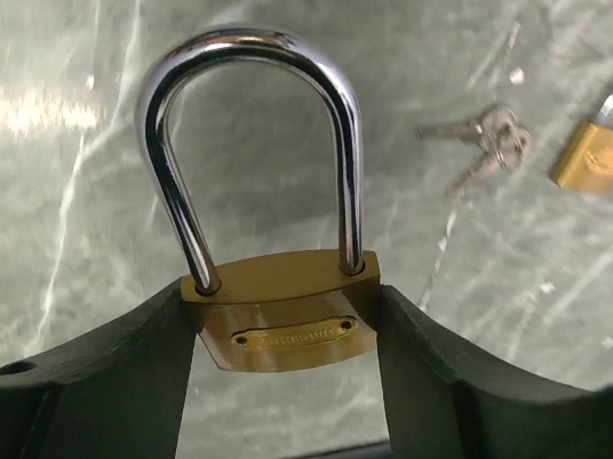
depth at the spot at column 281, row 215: 0.19 m.
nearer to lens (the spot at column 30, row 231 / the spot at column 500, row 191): The spot at column 30, row 231.
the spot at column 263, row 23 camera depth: 0.15 m.
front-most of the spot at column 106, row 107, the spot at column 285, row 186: The spot at column 106, row 107.
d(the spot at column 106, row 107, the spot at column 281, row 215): 0.08 m.
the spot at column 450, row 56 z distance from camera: 0.17 m.
